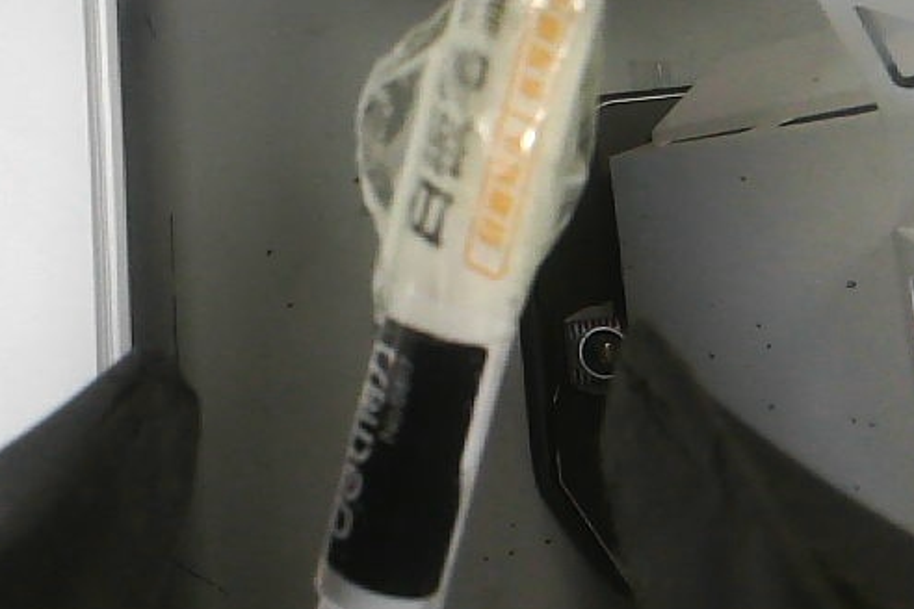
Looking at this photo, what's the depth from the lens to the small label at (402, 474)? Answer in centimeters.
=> 9.8 centimeters
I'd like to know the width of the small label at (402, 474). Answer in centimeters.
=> 1.3 centimeters
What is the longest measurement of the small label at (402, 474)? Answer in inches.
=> 1.1 inches
